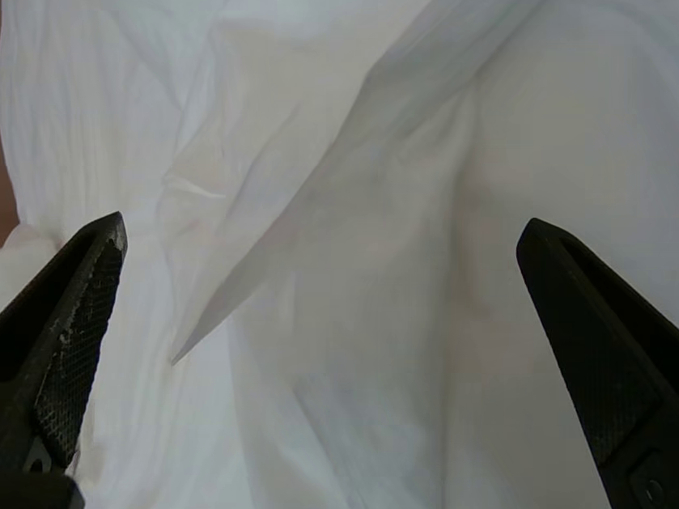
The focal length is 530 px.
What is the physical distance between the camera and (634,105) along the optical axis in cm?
20.4

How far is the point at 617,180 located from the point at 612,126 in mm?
21

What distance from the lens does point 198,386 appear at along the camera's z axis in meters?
0.424

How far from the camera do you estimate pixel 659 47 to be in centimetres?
19.6

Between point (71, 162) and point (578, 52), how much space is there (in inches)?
26.92

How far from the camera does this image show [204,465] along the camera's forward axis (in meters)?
0.422

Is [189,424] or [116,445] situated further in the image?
[116,445]

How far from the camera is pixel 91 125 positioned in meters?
0.622

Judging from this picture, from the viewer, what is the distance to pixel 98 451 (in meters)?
0.561

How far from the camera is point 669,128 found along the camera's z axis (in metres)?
0.193

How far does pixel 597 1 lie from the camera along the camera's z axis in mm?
210

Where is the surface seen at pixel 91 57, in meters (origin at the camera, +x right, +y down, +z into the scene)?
(-0.300, -0.240, 0.610)

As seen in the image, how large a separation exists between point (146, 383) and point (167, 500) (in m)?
0.106

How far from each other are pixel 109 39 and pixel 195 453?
45.0 centimetres

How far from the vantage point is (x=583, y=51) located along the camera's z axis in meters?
0.213

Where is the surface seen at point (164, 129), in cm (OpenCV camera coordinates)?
(-16.1, -11.5, 47.1)

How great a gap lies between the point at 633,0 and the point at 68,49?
0.698m

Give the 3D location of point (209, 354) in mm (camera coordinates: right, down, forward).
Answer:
(-105, 81, 416)

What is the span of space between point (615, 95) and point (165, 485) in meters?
0.438
